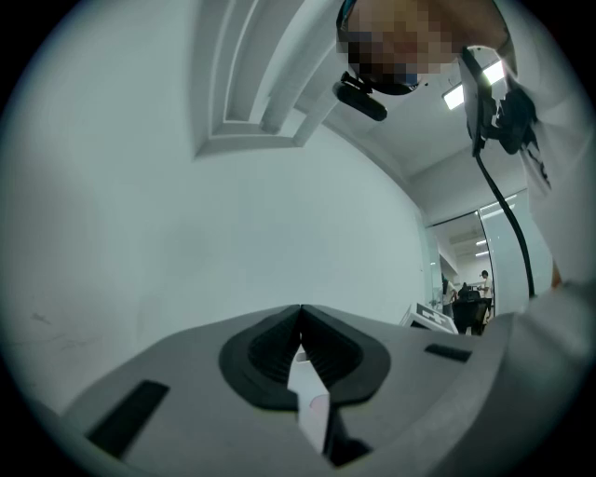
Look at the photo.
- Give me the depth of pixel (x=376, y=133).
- I'd estimate 1761mm.
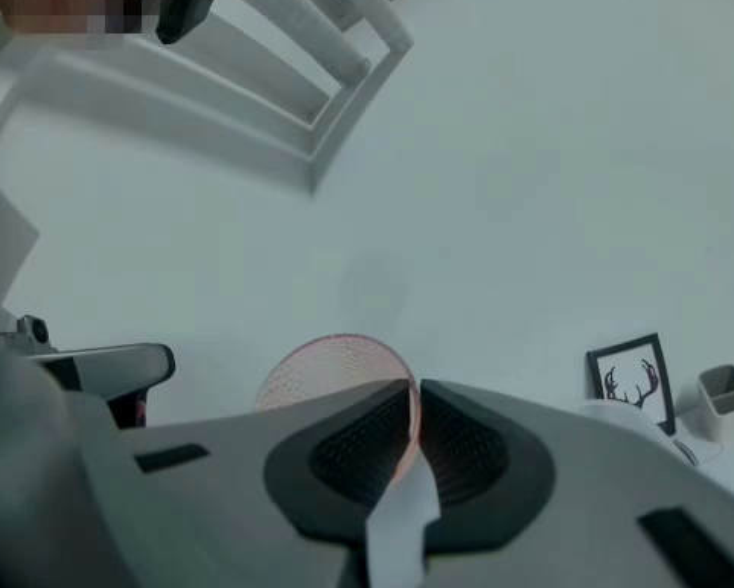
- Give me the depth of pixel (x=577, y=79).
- I'd estimate 245mm.
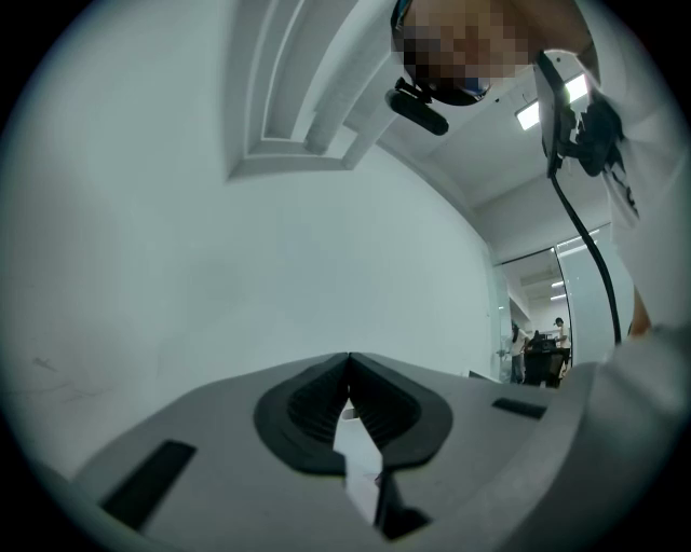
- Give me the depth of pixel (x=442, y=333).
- I'd estimate 870mm.
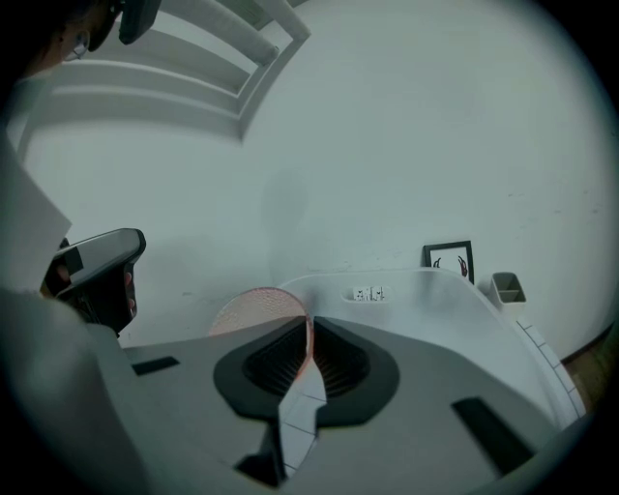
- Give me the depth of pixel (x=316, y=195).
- I'd estimate 501mm.
